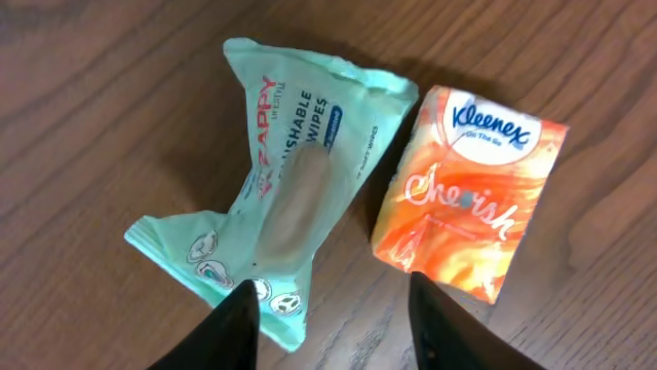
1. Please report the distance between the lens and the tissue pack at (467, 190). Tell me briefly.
In this image, the depth of the tissue pack at (467, 190) is roughly 13.4 centimetres.
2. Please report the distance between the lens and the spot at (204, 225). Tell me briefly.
In this image, the depth of the spot at (204, 225) is roughly 12.9 centimetres.
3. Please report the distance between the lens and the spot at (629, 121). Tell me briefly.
In this image, the depth of the spot at (629, 121) is roughly 15.3 centimetres.
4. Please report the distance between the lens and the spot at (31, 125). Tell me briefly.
In this image, the depth of the spot at (31, 125) is roughly 16.5 centimetres.
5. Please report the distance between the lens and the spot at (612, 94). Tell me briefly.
In this image, the depth of the spot at (612, 94) is roughly 15.3 centimetres.
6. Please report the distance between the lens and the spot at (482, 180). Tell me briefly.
In this image, the depth of the spot at (482, 180) is roughly 13.3 centimetres.
